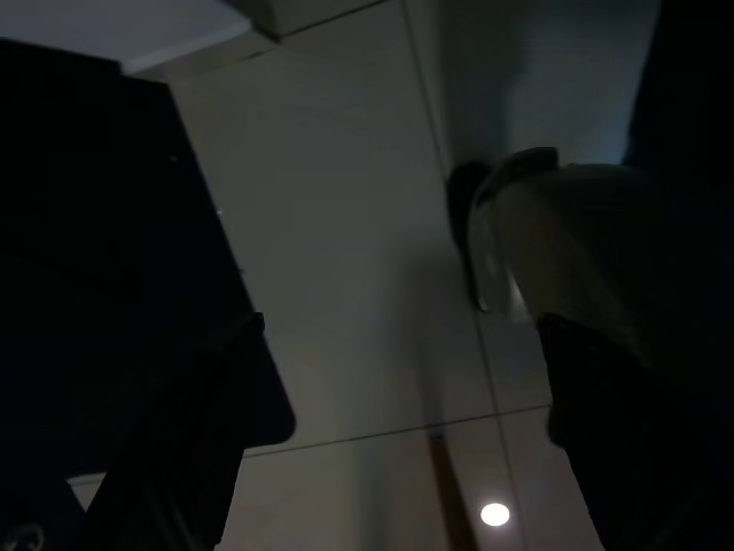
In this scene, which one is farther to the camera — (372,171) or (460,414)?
(460,414)

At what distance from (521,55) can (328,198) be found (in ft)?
0.92

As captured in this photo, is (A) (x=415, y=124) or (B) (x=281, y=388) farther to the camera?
(B) (x=281, y=388)

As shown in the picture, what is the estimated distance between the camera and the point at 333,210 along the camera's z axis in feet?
1.98

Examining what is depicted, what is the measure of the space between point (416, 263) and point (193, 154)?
1.043 ft

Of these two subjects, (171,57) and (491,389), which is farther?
(491,389)

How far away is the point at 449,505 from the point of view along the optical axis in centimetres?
60.0

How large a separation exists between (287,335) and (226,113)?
0.31 meters

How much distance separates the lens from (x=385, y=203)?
59.7 centimetres

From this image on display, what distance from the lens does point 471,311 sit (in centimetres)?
64.2

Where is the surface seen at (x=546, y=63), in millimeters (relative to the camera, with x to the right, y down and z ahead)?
(195, -236, 530)

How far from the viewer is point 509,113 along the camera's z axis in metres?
0.55

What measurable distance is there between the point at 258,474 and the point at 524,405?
44.5 cm

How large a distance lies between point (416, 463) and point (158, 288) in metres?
0.47

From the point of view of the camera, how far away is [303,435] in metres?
0.74

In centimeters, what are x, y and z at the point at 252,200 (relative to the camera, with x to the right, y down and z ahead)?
(-15.7, -9.3, 60.6)

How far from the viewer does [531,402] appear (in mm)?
689

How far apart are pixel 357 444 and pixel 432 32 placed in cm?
58.6

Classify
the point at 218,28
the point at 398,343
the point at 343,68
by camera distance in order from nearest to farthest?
1. the point at 218,28
2. the point at 343,68
3. the point at 398,343

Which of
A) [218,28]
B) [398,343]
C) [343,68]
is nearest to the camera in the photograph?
[218,28]

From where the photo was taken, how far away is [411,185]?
588 mm

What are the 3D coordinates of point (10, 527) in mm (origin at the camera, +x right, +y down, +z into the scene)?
(-679, 477, 867)

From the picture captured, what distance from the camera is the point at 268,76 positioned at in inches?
21.72
